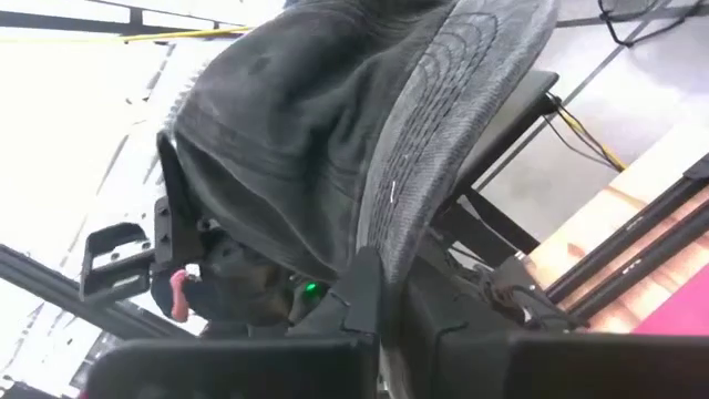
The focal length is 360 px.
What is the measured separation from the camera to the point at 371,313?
66mm

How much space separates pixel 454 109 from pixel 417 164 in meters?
0.017

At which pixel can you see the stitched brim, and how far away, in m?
[443, 122], 0.091 m

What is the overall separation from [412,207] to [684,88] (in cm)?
229.1

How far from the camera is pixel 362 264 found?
90mm

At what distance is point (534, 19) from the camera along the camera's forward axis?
8.6cm

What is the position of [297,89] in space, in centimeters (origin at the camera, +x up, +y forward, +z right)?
(4.9, 15.4, -2.3)

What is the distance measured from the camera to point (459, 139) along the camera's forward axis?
83 mm

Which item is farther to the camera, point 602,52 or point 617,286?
point 602,52

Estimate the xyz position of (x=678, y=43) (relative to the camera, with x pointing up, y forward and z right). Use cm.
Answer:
(83.3, 186.8, 171.7)

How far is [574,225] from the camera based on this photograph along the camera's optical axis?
2.067ft

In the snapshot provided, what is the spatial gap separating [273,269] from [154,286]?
0.263 ft

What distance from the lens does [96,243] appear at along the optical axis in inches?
9.62

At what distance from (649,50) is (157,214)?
2.688 m

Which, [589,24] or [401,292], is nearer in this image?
[401,292]

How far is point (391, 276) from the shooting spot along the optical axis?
0.288 feet

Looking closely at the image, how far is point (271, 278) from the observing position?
0.279 m

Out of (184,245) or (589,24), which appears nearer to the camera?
(184,245)
